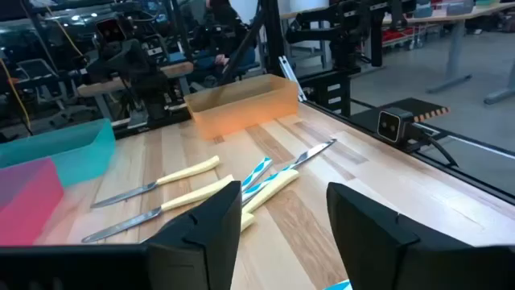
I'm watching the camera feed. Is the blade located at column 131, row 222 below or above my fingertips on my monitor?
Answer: Below.
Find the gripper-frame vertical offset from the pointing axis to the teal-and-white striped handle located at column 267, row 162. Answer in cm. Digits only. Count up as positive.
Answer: -11.0
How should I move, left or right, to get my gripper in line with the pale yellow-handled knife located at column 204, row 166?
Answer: left
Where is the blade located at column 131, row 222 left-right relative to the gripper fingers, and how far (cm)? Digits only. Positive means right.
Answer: -18.6
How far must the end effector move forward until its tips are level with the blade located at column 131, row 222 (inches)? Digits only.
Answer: 7.8
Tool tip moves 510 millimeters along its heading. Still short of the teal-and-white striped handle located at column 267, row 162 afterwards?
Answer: No.
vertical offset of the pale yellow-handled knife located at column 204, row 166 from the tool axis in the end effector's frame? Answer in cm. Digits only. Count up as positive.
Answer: -12.5
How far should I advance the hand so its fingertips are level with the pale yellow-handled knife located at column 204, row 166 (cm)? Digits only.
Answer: 30.7
